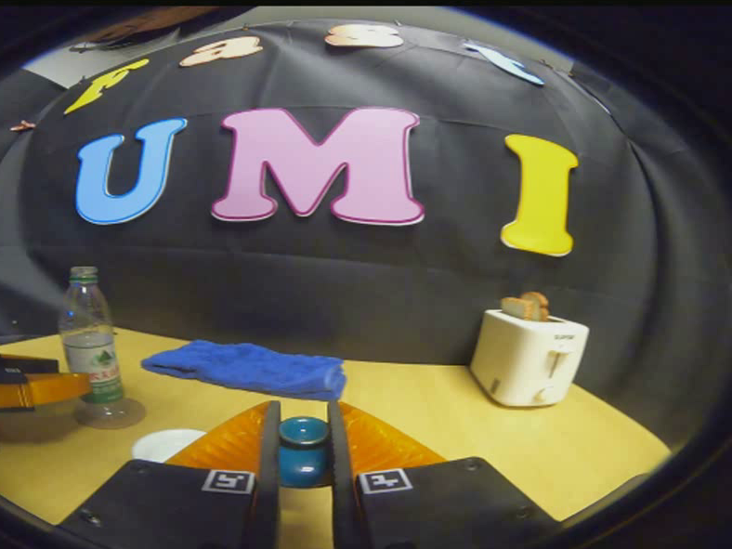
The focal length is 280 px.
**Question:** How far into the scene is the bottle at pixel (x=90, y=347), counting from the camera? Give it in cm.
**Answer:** 15.7 centimeters.

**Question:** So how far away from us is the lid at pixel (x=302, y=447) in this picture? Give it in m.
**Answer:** 0.096 meters.

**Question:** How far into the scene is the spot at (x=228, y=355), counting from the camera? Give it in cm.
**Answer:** 43.5 centimeters.

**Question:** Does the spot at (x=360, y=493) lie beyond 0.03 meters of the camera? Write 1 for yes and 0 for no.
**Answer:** 1

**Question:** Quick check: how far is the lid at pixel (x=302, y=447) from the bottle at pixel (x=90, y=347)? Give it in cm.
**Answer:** 24.2 centimeters.

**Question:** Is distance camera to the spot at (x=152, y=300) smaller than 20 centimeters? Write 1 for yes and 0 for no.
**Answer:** 0

